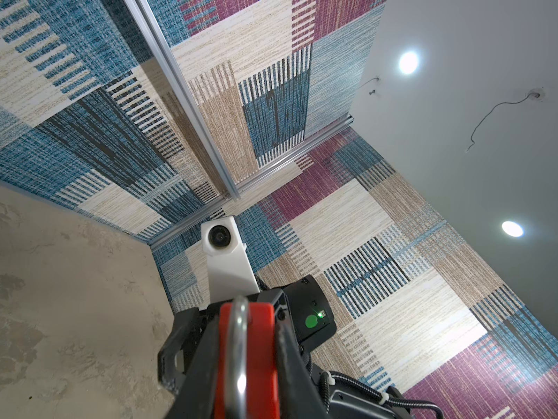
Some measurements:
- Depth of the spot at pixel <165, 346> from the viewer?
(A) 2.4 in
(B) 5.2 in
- B
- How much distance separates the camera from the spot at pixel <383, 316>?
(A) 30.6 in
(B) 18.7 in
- A
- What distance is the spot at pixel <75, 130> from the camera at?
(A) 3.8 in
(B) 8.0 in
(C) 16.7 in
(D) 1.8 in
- C
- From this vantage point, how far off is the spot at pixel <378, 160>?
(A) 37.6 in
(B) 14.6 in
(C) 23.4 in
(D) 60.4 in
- A
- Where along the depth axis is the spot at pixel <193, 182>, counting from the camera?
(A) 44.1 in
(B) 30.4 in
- B
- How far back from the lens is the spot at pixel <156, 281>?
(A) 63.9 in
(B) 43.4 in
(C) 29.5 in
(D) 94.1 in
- C
